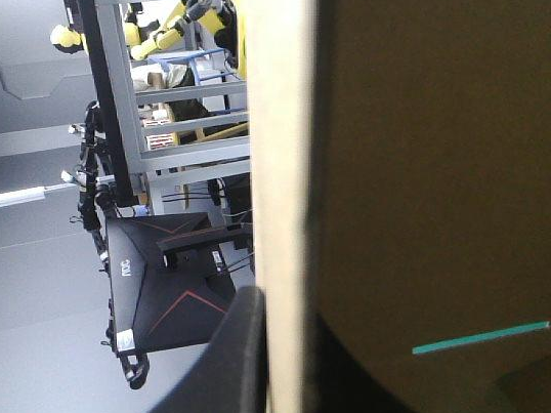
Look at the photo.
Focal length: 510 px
Please determine whether the point at 214,411 is closer to the camera than the point at 231,320. Yes
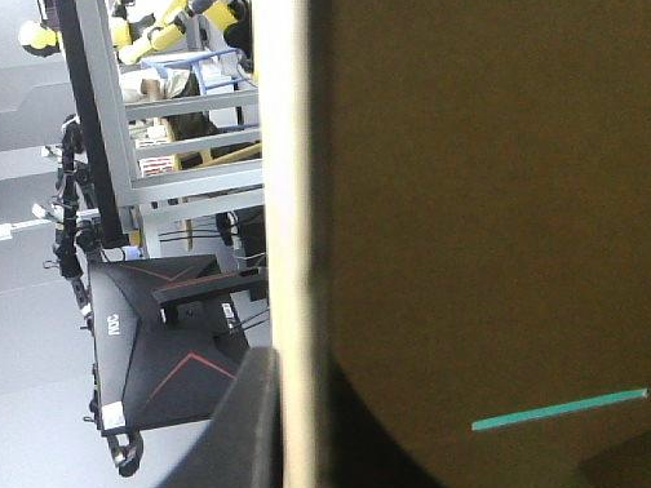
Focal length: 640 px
Please determine whether the point at 332,429 is closer to the camera than the point at 109,275. Yes
